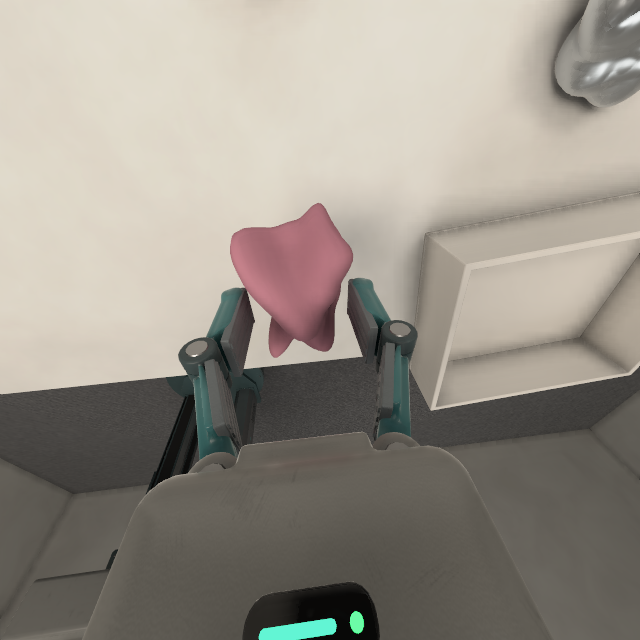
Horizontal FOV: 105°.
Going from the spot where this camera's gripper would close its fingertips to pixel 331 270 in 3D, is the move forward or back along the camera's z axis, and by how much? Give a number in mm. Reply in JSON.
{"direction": "back", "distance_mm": 19}

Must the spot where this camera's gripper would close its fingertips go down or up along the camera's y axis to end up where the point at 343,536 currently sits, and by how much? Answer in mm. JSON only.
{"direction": "down", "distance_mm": 42}

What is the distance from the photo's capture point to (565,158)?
0.26 metres

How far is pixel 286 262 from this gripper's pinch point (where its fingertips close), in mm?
29

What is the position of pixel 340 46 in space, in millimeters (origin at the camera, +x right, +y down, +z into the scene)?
(16, -219, 195)

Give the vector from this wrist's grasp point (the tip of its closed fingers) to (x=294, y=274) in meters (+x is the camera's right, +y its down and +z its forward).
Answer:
(-0.002, -0.018, -0.017)

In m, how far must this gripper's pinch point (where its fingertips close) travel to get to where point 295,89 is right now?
0.21

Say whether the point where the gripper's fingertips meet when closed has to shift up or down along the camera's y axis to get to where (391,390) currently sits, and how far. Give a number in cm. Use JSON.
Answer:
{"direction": "down", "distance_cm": 2.8}

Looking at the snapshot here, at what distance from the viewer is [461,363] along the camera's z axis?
17.39 inches

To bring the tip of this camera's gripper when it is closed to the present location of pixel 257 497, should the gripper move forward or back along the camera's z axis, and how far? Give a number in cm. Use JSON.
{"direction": "back", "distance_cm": 8.9}

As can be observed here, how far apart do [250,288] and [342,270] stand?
0.04m

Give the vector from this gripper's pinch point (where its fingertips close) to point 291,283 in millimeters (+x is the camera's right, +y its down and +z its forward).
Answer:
(-3, -13, -19)

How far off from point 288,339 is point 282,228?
0.07 m

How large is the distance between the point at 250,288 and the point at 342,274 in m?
0.04

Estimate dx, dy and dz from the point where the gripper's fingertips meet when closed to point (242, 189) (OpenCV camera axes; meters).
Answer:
(-0.069, -0.130, 0.114)

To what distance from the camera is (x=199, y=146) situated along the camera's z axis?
0.739ft

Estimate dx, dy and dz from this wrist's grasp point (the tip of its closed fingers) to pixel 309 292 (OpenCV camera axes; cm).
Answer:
(0.6, -0.9, -2.0)

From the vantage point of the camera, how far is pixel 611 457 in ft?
7.73

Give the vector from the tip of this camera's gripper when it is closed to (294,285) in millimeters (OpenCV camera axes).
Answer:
(-1, -12, -19)

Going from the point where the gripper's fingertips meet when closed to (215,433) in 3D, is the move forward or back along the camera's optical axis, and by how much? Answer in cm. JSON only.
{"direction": "back", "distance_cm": 6.1}
